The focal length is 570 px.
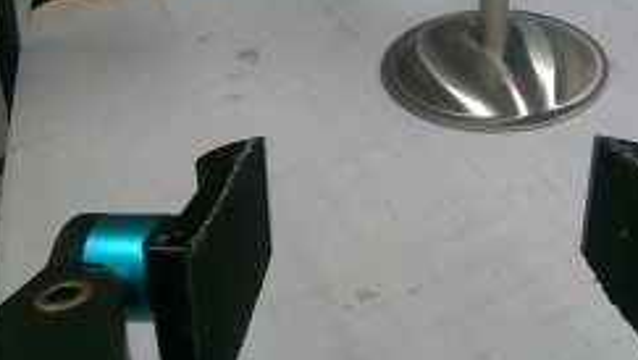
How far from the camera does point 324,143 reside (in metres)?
0.337

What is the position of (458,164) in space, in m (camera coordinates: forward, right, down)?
(0.305, 0.076, -0.009)

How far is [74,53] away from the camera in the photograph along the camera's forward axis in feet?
1.565

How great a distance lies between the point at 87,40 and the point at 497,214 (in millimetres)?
380

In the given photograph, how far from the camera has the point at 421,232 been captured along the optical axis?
10.78 inches

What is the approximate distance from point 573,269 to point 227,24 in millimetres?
343

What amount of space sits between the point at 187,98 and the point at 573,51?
260mm

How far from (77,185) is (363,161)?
167mm

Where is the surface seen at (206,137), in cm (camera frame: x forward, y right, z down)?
(35.9, -6.9, -2.6)

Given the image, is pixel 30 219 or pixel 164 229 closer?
pixel 164 229

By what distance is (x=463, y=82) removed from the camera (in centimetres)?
34.7

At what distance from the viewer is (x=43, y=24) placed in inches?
21.06

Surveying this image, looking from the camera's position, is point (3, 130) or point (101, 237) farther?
point (3, 130)

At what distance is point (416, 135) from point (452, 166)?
3.4cm

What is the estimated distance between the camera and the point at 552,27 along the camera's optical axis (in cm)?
37.9

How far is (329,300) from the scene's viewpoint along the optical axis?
254 millimetres

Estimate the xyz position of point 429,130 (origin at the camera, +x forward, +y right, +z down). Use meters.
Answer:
(0.331, 0.065, -0.029)

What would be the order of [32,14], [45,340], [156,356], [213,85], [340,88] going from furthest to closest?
[32,14] → [213,85] → [340,88] → [156,356] → [45,340]

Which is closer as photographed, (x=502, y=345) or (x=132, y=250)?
(x=132, y=250)

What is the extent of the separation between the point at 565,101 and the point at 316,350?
205mm

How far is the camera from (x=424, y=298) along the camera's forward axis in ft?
0.807

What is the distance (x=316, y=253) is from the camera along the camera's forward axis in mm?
275

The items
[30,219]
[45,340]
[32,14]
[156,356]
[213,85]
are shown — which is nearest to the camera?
[45,340]
